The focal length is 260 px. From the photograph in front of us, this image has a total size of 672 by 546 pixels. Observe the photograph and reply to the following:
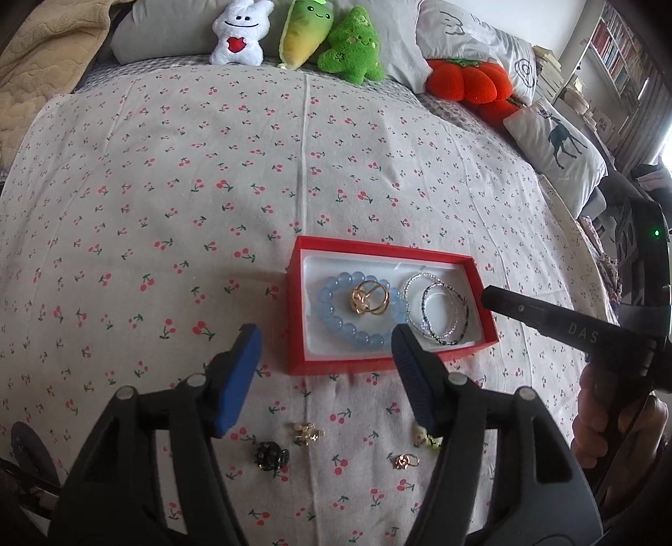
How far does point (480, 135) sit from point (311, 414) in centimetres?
64.8

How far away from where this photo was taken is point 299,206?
261 mm

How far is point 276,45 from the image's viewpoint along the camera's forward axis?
40.0cm

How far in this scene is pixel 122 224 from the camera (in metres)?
0.198

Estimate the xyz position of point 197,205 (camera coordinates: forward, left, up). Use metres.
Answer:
(0.230, 0.126, 0.059)

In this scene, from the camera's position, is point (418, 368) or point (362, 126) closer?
point (418, 368)

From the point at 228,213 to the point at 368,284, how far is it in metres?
0.149

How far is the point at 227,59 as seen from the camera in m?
0.374

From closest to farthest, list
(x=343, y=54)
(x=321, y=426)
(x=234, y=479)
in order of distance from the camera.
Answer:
(x=234, y=479)
(x=321, y=426)
(x=343, y=54)

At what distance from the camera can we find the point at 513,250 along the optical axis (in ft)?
1.157

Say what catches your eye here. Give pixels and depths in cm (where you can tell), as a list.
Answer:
- gold charm [308,432]: 16.4 cm
- blue bead bracelet [332,321]
- red box [296,319]

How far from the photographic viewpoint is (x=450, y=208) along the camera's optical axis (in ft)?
1.147

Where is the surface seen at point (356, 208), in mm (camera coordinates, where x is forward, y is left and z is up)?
(280, -35, 62)

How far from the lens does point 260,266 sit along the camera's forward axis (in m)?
0.219

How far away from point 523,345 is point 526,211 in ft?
1.073

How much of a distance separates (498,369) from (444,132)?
433 mm

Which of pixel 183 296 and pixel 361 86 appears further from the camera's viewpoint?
pixel 361 86

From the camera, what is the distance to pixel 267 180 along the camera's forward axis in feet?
0.878
